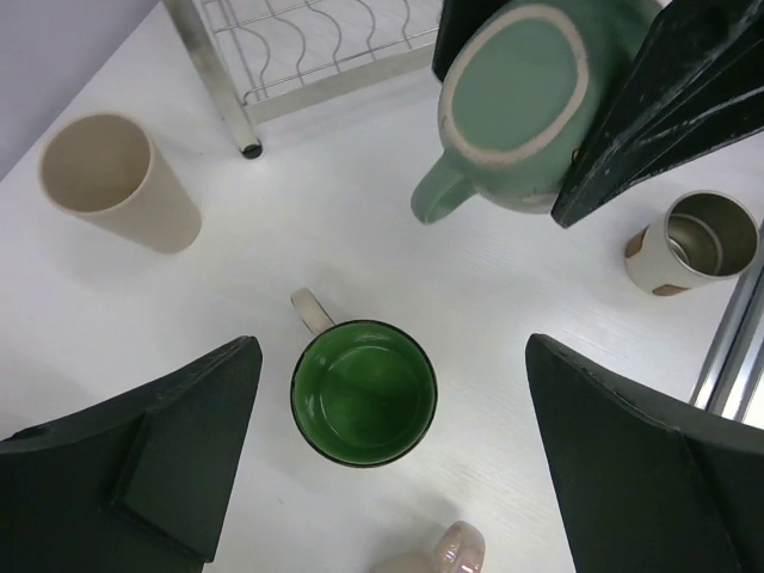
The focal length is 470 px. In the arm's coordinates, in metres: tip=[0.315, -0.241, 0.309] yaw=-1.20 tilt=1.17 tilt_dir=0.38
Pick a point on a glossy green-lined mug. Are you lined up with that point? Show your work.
Glossy green-lined mug: at (529, 82)
Where the gripper would land if lowered vertically: (403, 402)
Error right in the picture ≈ 0.043 m
Error up in the picture ≈ 0.075 m
Picture right, in the arm's axes = (cos(yaw), sin(yaw)) = (cos(-1.20), sin(-1.20)) = (0.362, -0.932)
Picture up, in the arm's axes = (-sin(yaw), cos(yaw)) = (0.932, 0.362)
Move = error right * picture right + error up * picture up = 0.043 * (0.362, -0.932) + 0.075 * (0.932, 0.362) = (0.085, -0.013) m
Target = tip + move = (0.315, -0.241) + (0.085, -0.013) = (0.400, -0.254) m
Length of the move = sqrt(0.085^2 + (-0.013)^2) = 0.086 m
Lined up (within 0.02 m)? 0.086 >= 0.02, so no
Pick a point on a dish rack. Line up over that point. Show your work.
Dish rack: at (271, 59)
Where the gripper would land if lowered vertically: (403, 402)
Error right in the picture ≈ -0.129 m
Error up in the picture ≈ 0.330 m
Picture right, in the arm's axes = (cos(yaw), sin(yaw)) = (cos(-1.20), sin(-1.20)) = (0.362, -0.932)
Picture up, in the arm's axes = (-sin(yaw), cos(yaw)) = (0.932, 0.362)
Move = error right * picture right + error up * picture up = -0.129 * (0.362, -0.932) + 0.330 * (0.932, 0.362) = (0.261, 0.240) m
Target = tip + move = (0.315, -0.241) + (0.261, 0.240) = (0.576, -0.001) m
Length of the move = sqrt(0.261^2 + 0.240^2) = 0.355 m
Lined up to begin with (within 0.02 m)? 0.355 >= 0.02, so no
